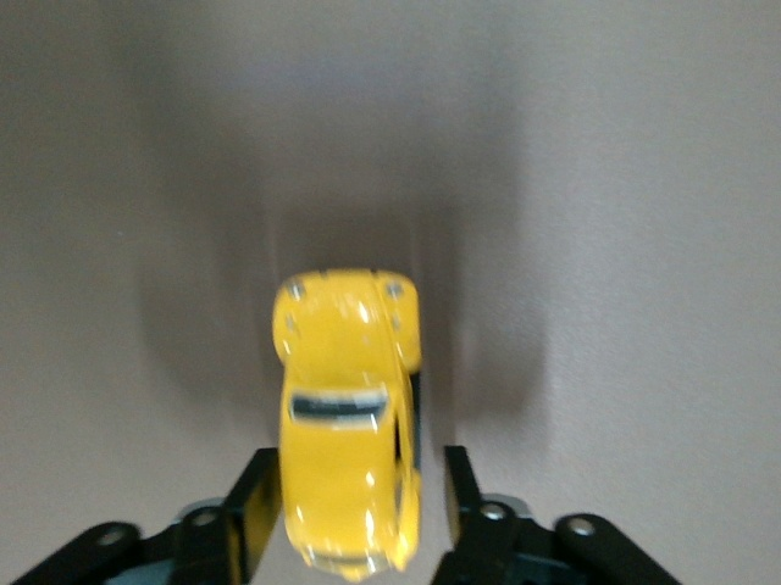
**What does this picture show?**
A yellow toy car sits between two black gripper fingers above a plain gray surface.

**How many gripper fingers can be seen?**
Two gripper fingers can be seen.

**Gripper-to-car near (348, 427) alignment offset, please.**
0.2 cm left, 2.8 cm up

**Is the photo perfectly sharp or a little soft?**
A little soft

